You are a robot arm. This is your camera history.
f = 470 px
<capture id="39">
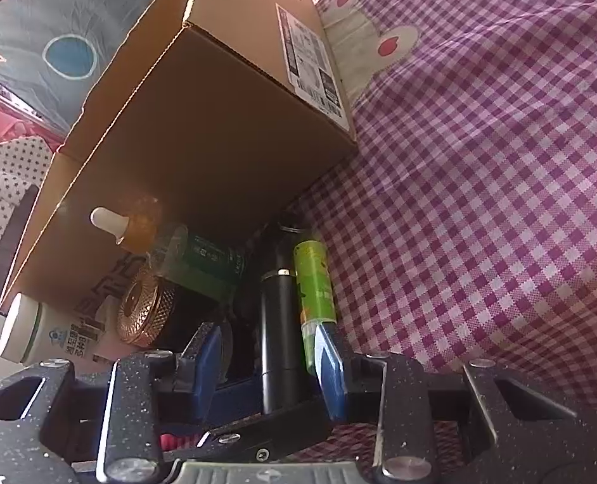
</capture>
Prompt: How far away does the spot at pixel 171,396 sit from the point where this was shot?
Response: Around 9.2 cm

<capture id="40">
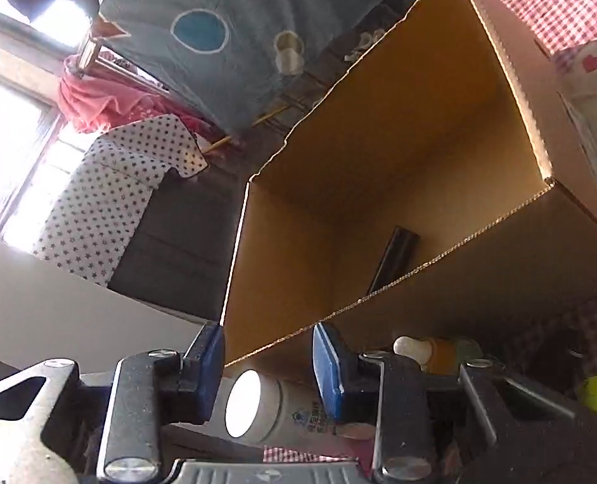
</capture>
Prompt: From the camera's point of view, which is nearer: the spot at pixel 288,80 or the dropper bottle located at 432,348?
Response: The dropper bottle located at 432,348

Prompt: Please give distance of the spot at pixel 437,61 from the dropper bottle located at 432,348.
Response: Around 21.8 cm

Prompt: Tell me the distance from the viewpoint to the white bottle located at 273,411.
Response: Around 29.4 cm

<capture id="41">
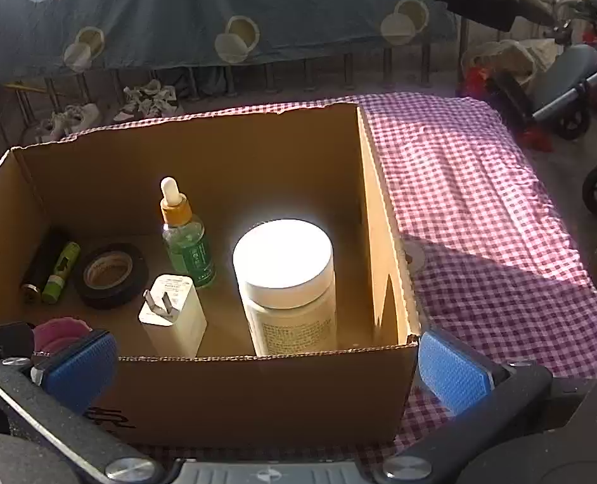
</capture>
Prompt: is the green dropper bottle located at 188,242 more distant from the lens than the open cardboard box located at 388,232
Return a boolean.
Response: True

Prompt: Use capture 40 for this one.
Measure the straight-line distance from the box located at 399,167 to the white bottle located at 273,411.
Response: Around 24.7 cm

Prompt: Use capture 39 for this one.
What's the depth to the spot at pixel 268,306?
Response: Around 20.2 cm

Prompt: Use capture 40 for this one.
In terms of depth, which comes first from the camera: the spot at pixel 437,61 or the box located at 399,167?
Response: The spot at pixel 437,61

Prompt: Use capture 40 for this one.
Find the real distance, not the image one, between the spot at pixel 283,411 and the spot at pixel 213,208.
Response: Around 118.0 cm

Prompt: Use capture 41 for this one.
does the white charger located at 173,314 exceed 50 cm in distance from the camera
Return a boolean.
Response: False

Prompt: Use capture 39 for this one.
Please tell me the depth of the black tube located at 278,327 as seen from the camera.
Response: Around 18.9 cm

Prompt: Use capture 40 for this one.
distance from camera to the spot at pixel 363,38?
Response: Around 152.0 cm

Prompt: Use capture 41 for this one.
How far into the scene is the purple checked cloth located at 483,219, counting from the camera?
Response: Around 38.4 cm

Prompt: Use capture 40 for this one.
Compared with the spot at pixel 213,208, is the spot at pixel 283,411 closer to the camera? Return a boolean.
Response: True

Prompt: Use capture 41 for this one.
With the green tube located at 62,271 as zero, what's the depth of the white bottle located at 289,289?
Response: Around -14.5 cm

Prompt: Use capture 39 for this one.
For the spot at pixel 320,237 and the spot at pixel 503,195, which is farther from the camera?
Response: The spot at pixel 320,237

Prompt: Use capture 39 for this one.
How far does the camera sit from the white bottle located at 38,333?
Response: Around 27.5 cm

